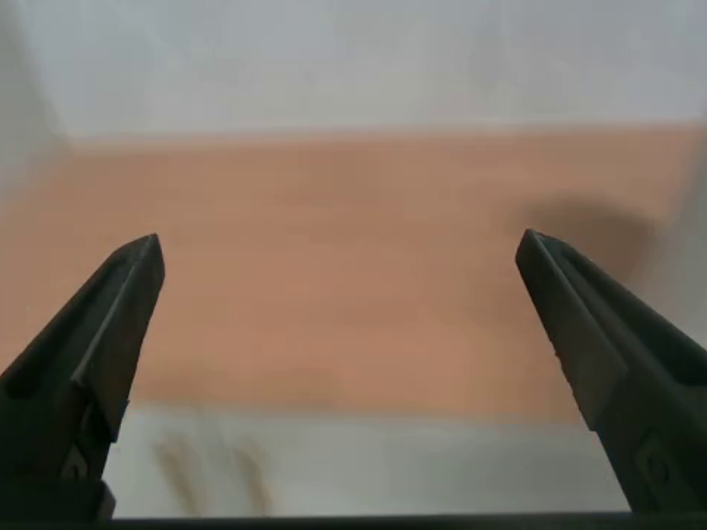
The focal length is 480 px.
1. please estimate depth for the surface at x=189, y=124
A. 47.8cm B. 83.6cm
B
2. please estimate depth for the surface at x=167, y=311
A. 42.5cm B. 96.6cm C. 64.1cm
A
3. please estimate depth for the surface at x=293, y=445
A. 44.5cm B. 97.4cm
A
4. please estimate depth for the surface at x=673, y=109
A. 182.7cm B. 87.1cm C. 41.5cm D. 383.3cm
B
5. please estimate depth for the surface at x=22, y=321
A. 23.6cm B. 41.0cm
B
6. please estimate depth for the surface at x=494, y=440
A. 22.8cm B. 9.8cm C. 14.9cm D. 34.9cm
D
